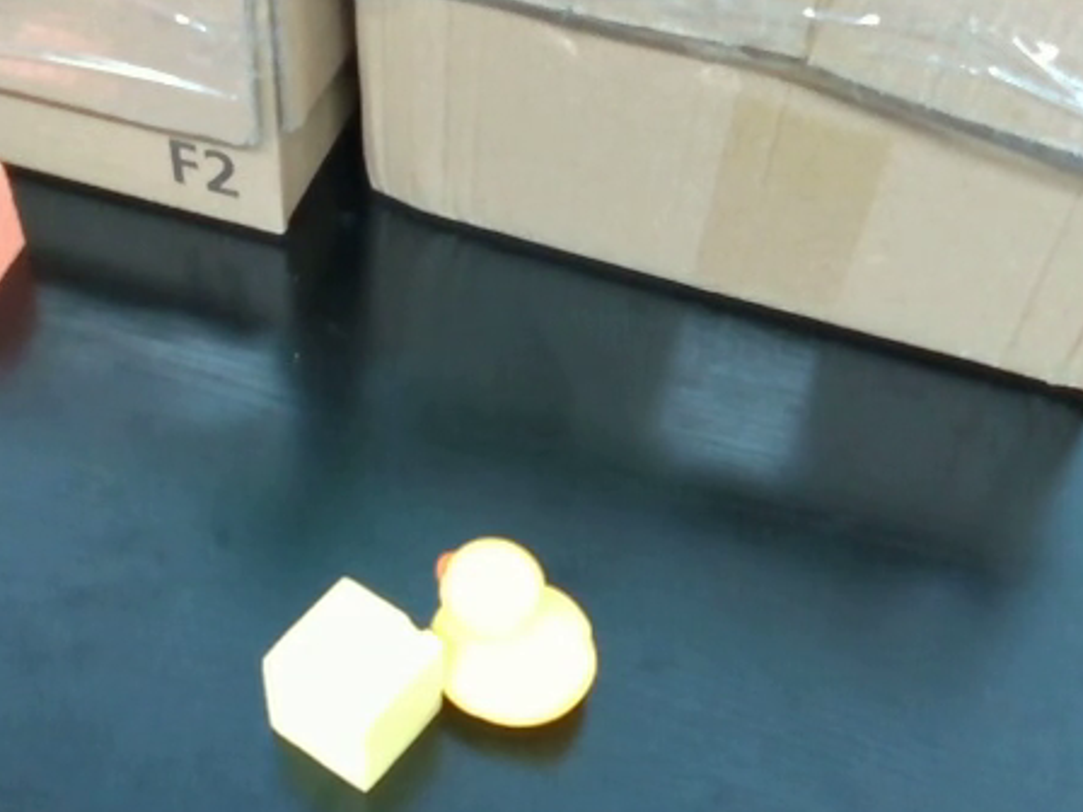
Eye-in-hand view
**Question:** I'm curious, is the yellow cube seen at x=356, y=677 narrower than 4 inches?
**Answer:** yes

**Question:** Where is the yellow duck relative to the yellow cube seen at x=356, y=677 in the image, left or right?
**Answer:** right

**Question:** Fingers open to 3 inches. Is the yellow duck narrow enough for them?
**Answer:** yes

